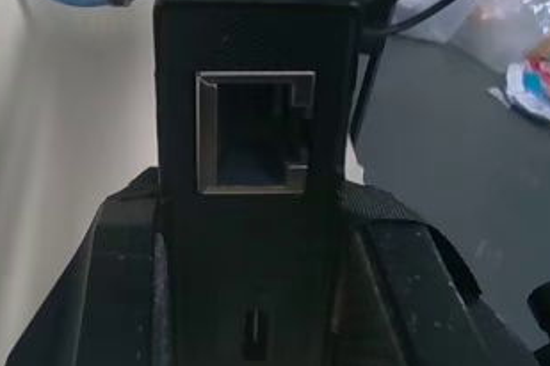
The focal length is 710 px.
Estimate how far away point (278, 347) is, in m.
0.088
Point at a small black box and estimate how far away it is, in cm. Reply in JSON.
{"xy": [255, 13], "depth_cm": 7.5}
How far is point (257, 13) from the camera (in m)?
0.075
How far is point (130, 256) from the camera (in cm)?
7.6
